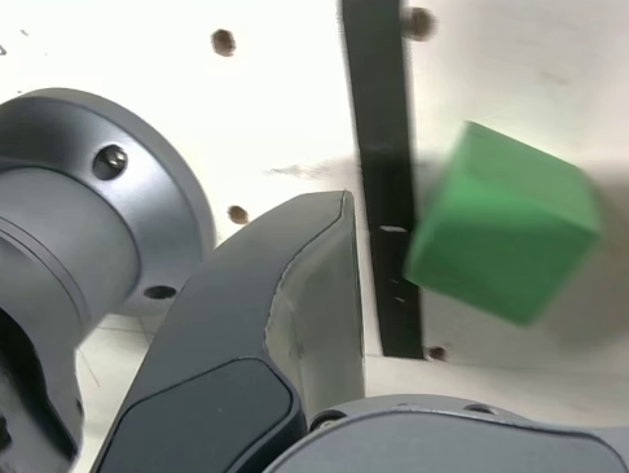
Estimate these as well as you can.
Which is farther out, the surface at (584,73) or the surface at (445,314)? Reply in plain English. It would be the surface at (445,314).
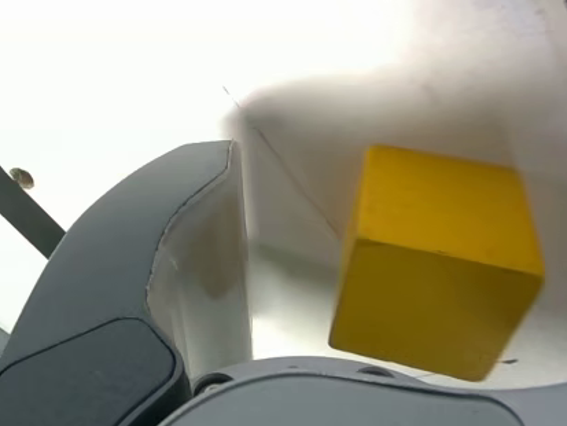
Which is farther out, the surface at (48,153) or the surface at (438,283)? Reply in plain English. It would be the surface at (48,153).
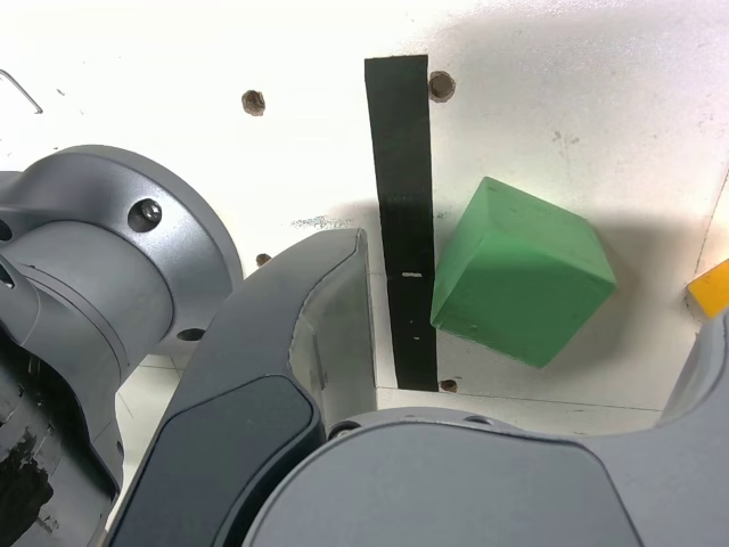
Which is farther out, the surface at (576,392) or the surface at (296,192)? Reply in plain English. It would be the surface at (576,392).
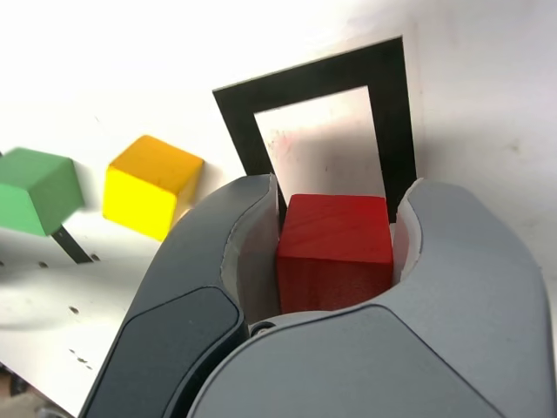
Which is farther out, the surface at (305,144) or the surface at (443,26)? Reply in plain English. It would be the surface at (305,144).
